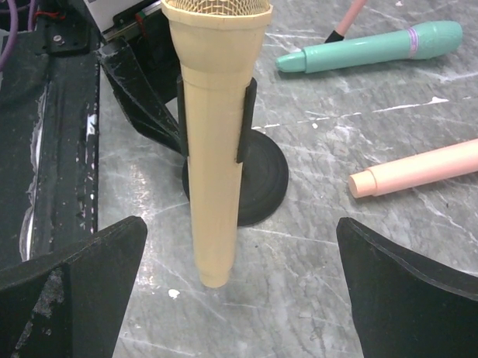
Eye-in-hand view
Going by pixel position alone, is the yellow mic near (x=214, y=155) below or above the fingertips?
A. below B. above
B
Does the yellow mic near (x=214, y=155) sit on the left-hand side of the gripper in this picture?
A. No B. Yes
B
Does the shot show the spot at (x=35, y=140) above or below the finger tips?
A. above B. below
A
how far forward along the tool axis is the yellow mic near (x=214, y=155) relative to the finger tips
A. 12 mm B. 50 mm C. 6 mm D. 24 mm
B
